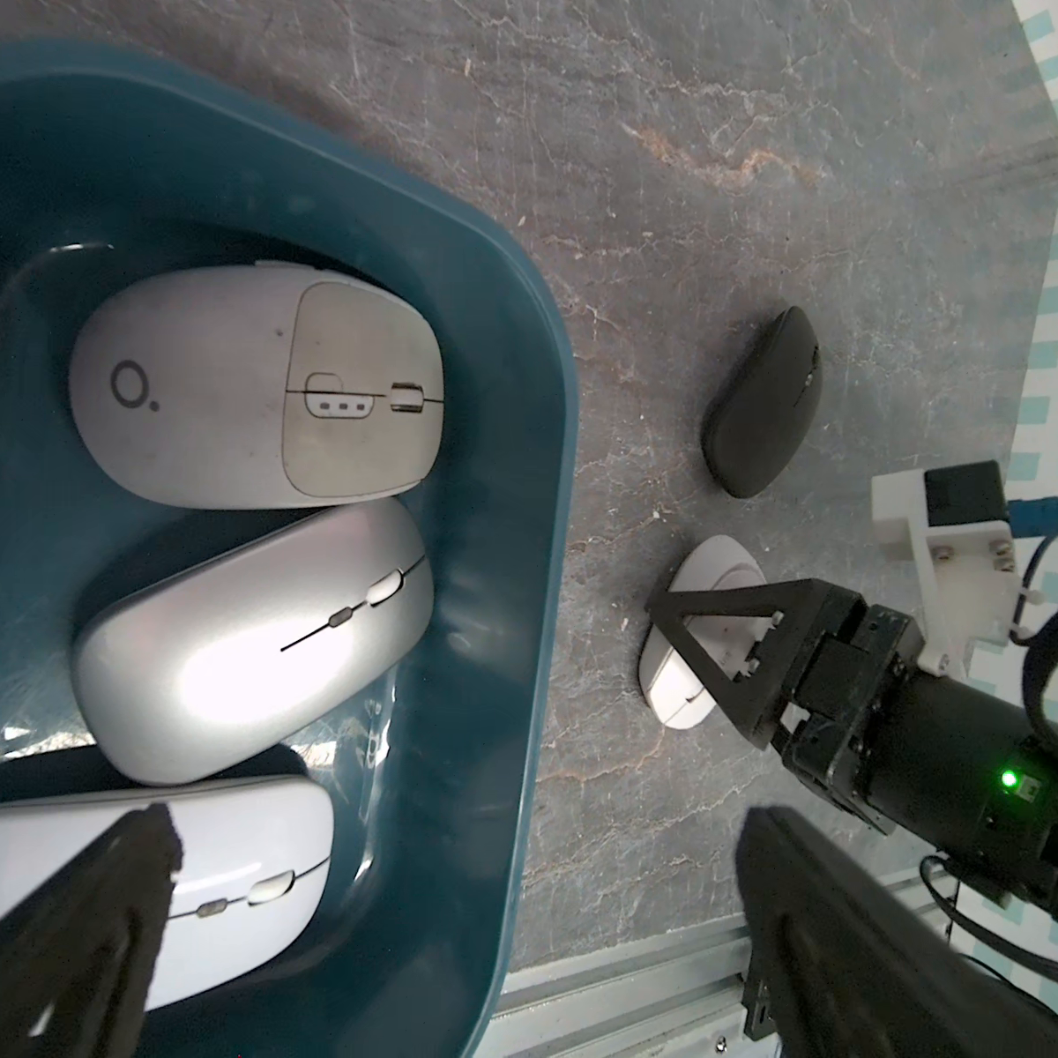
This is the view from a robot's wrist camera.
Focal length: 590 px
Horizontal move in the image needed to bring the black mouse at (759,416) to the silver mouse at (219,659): left.
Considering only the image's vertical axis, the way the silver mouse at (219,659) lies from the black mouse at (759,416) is down.
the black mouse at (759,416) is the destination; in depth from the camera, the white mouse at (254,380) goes farther
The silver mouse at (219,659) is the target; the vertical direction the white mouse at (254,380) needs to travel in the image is down.
